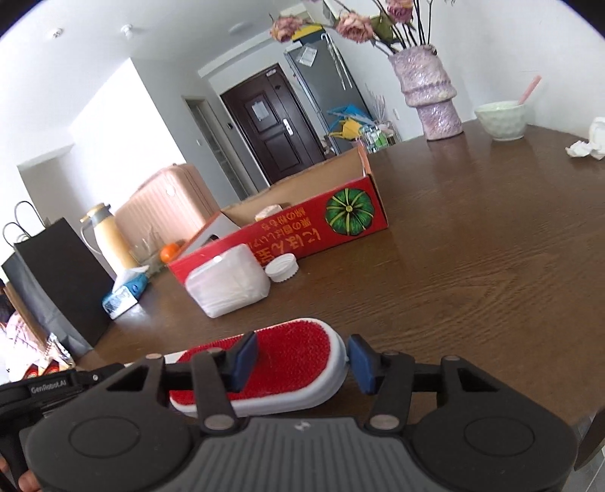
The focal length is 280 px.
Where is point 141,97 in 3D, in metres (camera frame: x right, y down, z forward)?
(-1.747, -1.890, 2.215)

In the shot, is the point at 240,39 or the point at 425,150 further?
the point at 240,39

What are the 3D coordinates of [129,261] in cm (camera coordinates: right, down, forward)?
(-59.7, -4.0, 83.0)

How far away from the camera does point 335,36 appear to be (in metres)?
1.99

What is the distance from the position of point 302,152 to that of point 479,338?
4907 mm

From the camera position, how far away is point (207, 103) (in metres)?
3.58

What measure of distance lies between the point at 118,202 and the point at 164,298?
3237 millimetres

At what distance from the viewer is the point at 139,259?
0.74 m

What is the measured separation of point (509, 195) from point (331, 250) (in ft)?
0.75

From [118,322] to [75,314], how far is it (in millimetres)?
114

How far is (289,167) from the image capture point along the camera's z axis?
15.479ft

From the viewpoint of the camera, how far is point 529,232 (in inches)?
7.51

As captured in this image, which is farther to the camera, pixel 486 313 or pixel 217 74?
pixel 217 74

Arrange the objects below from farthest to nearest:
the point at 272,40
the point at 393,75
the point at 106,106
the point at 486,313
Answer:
1. the point at 272,40
2. the point at 106,106
3. the point at 393,75
4. the point at 486,313

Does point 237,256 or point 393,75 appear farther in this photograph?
point 393,75

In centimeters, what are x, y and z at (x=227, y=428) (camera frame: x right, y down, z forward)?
(-1.7, 3.4, 5.4)

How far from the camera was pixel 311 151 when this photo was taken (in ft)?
14.91

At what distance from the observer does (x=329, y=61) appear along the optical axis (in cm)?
238.6

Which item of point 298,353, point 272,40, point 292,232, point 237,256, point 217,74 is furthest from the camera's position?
point 217,74

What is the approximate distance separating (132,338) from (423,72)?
0.80m

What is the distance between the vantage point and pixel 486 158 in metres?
0.36

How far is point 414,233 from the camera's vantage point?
0.931ft

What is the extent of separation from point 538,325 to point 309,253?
272 mm
